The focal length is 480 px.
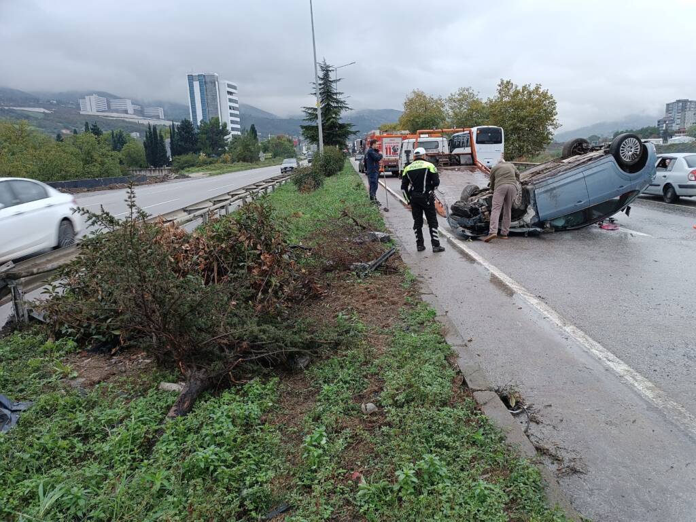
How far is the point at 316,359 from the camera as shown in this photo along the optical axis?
14.4ft

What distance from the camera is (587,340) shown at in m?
4.92

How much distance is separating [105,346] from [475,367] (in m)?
3.75

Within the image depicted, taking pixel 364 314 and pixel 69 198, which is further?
pixel 69 198

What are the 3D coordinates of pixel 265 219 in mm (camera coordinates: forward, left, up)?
(5777, 985, 490)

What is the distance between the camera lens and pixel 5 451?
311 cm

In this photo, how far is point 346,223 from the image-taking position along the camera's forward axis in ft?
34.5

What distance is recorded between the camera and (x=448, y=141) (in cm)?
2953

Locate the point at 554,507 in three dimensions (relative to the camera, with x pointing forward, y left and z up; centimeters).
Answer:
(254, -109, -129)

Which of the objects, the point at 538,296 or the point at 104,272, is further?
the point at 538,296

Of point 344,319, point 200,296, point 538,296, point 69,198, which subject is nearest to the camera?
point 200,296

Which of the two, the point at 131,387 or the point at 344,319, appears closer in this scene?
the point at 131,387

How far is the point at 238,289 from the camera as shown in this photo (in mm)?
4578

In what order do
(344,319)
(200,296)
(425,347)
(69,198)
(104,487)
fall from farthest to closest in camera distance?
(69,198) → (344,319) → (425,347) → (200,296) → (104,487)

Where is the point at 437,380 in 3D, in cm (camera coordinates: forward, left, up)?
(387, -71, -95)

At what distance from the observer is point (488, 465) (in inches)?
113

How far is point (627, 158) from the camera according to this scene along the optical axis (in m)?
9.81

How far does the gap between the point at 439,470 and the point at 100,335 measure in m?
3.97

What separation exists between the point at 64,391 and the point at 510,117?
40.3m

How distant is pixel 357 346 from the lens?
15.2 ft

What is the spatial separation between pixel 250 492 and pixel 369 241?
6.75 m

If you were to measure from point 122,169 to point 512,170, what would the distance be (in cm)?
6184

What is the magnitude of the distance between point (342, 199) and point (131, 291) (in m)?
12.4
